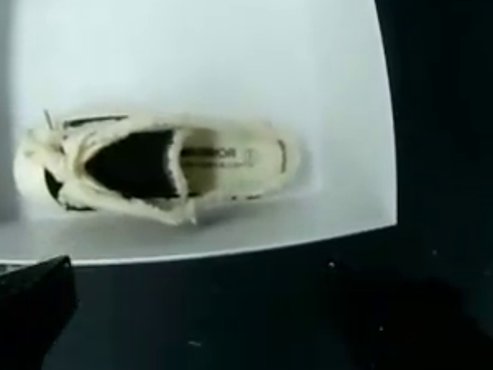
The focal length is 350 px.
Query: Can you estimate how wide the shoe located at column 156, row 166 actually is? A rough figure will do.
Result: 7cm
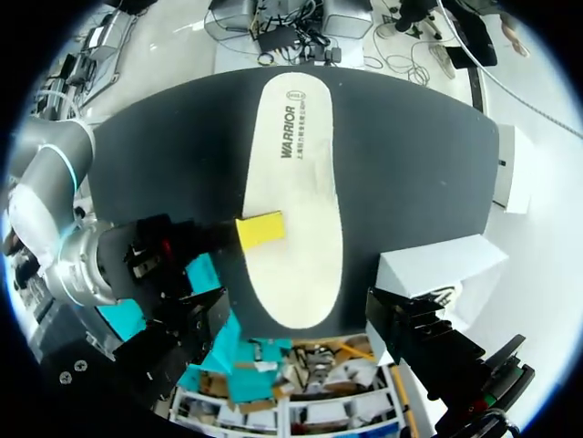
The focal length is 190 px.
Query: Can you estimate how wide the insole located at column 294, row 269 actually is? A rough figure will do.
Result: 8cm
